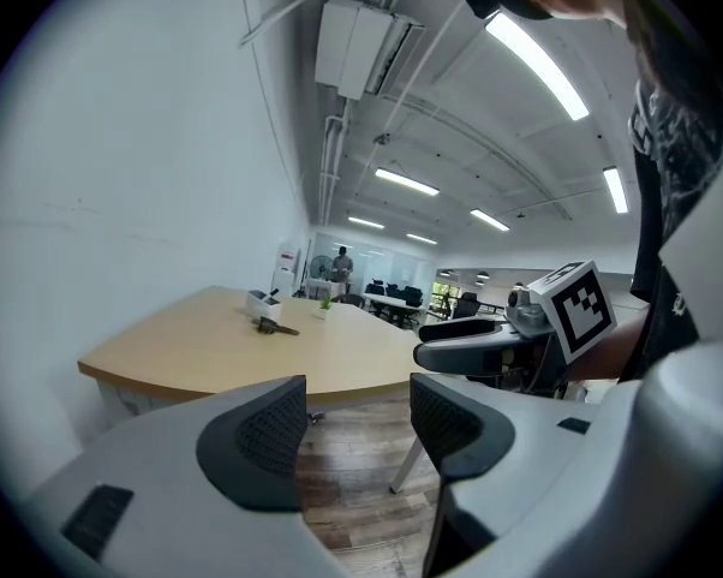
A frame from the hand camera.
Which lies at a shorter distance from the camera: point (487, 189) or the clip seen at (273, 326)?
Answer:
The clip seen at (273, 326) is closest.
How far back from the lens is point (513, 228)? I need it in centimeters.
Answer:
It's roughly 421.2cm from the lens.
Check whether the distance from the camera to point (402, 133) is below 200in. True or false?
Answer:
True
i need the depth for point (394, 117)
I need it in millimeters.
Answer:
Depth: 2292mm.
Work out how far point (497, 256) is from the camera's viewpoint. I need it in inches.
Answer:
About 174.4in.
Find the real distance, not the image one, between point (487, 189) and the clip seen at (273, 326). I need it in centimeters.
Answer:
That's roughly 505.8cm.
